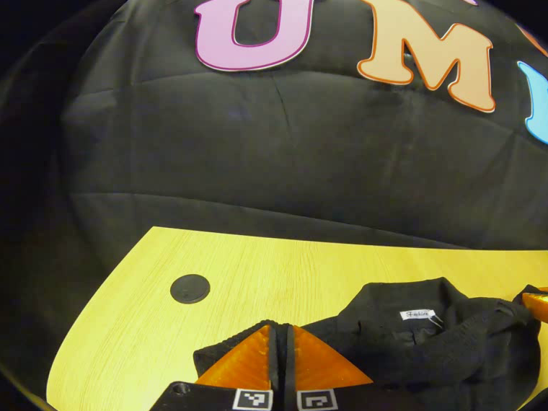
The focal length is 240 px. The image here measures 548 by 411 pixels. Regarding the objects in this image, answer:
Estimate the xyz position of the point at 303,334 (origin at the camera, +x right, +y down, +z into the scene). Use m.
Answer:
(0.016, 0.085, 0.114)

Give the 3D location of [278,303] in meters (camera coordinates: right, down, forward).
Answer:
(0.004, 0.125, 0.235)

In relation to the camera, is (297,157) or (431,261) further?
(297,157)

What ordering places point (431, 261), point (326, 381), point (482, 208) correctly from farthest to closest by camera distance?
point (482, 208)
point (431, 261)
point (326, 381)

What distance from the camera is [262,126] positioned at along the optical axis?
428 millimetres

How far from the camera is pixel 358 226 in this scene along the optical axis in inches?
18.92

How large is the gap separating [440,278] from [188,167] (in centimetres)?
53.7

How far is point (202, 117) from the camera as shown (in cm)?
43.1

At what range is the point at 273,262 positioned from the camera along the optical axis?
304 millimetres

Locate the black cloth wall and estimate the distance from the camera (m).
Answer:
(287,158), 0.448 m

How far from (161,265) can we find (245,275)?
0.373 feet

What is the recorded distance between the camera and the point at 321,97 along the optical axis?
1.277ft

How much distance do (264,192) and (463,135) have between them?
47.6 centimetres

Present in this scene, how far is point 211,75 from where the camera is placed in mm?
392

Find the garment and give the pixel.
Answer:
[445, 340]

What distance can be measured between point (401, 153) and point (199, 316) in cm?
46.6

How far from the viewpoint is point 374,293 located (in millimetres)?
249

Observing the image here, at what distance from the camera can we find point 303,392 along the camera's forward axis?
0.057 metres

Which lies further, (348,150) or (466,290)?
(348,150)
